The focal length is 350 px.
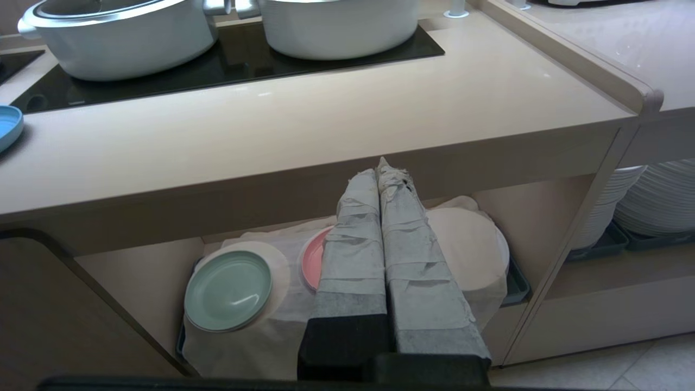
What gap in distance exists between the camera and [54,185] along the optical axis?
17.07 inches

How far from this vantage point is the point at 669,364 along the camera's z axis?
41.02 inches

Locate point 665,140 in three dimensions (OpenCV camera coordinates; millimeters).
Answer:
(451, -84, 489)

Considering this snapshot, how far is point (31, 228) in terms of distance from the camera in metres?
0.425

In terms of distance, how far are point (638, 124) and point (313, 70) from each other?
50.1 centimetres

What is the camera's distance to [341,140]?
454mm

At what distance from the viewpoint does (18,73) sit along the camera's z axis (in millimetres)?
730

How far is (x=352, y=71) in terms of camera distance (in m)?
0.608

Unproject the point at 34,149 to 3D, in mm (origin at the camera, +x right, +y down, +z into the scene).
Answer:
(-461, -74, 505)

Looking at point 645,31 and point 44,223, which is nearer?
point 44,223

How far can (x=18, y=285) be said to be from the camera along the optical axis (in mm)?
478

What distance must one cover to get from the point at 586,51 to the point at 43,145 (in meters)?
0.836

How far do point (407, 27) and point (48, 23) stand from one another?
0.620 m

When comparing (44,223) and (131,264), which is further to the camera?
(131,264)

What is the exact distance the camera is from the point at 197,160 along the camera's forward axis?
450 millimetres

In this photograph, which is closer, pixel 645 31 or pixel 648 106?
pixel 648 106

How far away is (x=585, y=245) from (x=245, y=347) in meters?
0.831
